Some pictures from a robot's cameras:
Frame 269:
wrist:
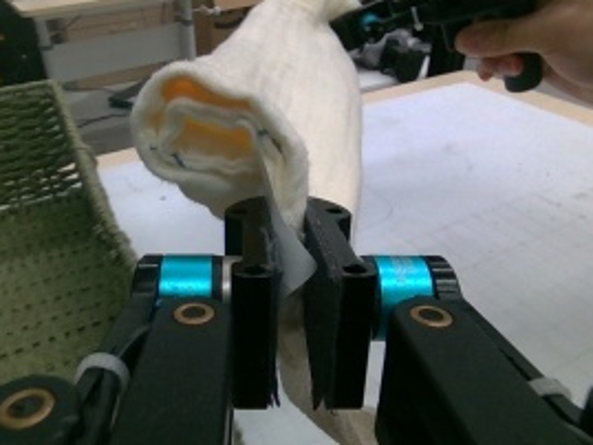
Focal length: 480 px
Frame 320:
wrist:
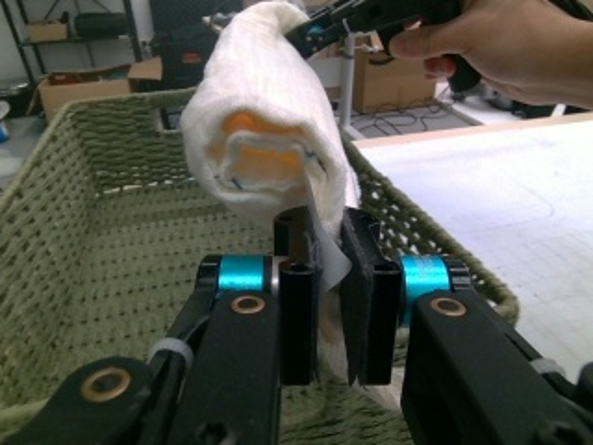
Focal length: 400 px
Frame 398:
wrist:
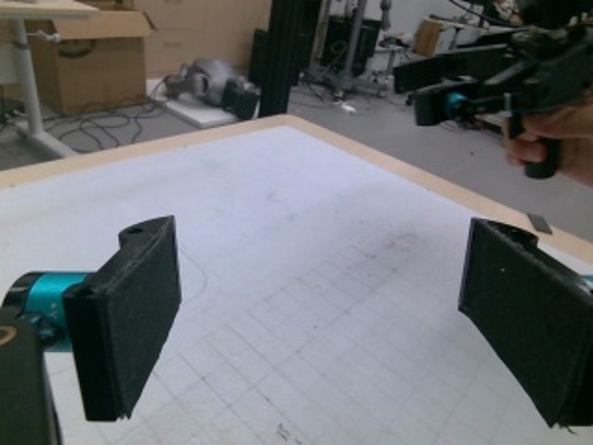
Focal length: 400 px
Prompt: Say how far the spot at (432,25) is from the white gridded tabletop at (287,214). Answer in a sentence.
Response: The estimated distance from the white gridded tabletop at (287,214) to the spot at (432,25) is 3.799 m.

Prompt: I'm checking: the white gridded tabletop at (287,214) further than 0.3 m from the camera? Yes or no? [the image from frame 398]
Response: Yes

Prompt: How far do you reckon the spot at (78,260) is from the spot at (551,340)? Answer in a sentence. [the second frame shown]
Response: The vector from the spot at (78,260) to the spot at (551,340) has a length of 0.407 m.

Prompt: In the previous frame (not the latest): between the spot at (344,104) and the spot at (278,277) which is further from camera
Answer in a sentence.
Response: Comparing how far the spot at (344,104) and the spot at (278,277) are from the camera, the farther is the spot at (344,104).

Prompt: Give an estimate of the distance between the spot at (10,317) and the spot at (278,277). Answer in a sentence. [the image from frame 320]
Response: From the spot at (10,317) to the spot at (278,277) it is 0.243 m.

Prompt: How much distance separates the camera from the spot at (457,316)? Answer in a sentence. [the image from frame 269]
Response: From where the picture was taken, the spot at (457,316) is about 0.074 m away.

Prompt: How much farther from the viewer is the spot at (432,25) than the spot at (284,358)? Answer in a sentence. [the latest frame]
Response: With the spot at (284,358) set to zero depth, the spot at (432,25) sits at 3.313 m.

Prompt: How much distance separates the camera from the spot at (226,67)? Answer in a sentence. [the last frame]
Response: Along the camera's viewing axis, the spot at (226,67) is 2.514 m out.

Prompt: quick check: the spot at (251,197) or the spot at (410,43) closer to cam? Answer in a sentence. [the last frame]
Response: Weighing the spot at (251,197) against the spot at (410,43) for camera distance, the nearer is the spot at (251,197).

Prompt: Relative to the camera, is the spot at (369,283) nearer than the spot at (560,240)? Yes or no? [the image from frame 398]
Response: Yes

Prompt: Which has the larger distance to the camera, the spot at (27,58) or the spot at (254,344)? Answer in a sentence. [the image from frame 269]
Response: Measured from the camera, the farther of the spot at (27,58) and the spot at (254,344) is the spot at (27,58).

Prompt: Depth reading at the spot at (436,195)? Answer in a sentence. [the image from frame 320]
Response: Relative to the camera, the spot at (436,195) sits at a depth of 0.491 m.

